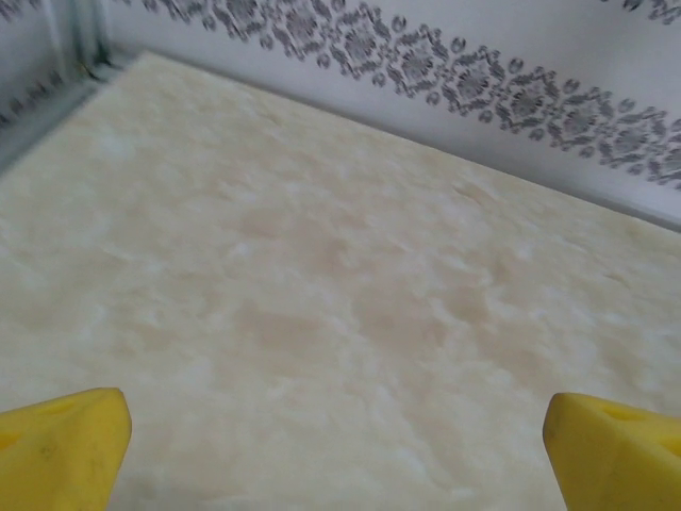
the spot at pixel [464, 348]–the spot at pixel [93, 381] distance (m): 0.235
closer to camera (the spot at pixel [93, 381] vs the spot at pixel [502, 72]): spot at pixel [93, 381]
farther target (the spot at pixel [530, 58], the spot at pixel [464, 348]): spot at pixel [530, 58]
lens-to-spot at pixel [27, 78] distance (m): 0.375
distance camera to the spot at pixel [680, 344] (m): 0.358
